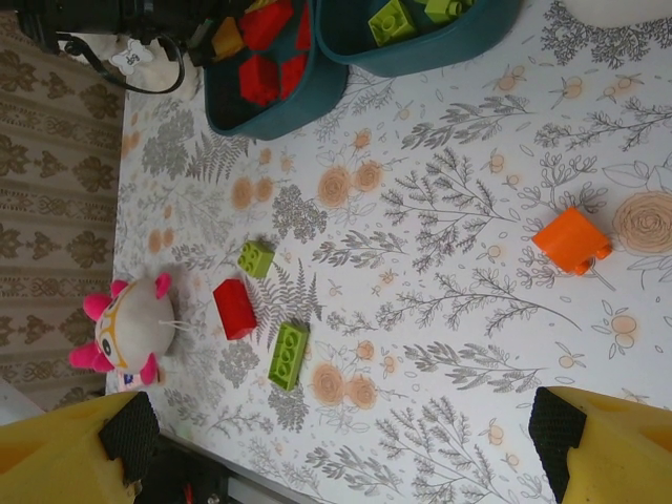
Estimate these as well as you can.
### In this frame rotated by 180 degrees, is the green brick at (255,259) to the right or left of the orange plastic brick at (570,240)?
right

### If a function returns true when its first argument is nearer the camera, does `check(the green brick at (255,259), the orange plastic brick at (570,240))` return true?
no

### For a time-of-flight sensor at the lens, would the green lego at (290,345) or the orange plastic brick at (570,240) return its echo earlier? Answer the green lego at (290,345) or the orange plastic brick at (570,240).
the orange plastic brick

### Sweeping your eyes right to left across the picture, which one do you see second, the orange plastic brick at (570,240) or the green brick at (255,259)?
the green brick

